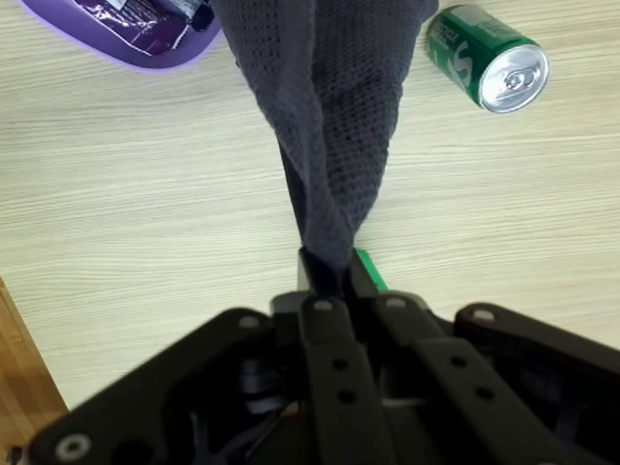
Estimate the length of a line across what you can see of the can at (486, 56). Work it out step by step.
Actual span ≈ 5.6 cm
Opposite edges: (465, 91), (506, 25)
Span in pixels = √((506 − 465)² + (91 − 25)²) = 78 px
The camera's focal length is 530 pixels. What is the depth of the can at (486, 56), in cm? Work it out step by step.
Distance from the camera = focal length × actual span / span in pixels = 530 × 5.6 / 78 = 38.1 cm
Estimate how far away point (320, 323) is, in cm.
11.6
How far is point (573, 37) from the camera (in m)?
0.49
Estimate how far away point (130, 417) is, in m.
0.09
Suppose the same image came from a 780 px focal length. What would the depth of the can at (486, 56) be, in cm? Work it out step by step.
Distance from the camera = focal length × actual span / span in pixels = 780 × 5.6 / 78 = 56.0 cm
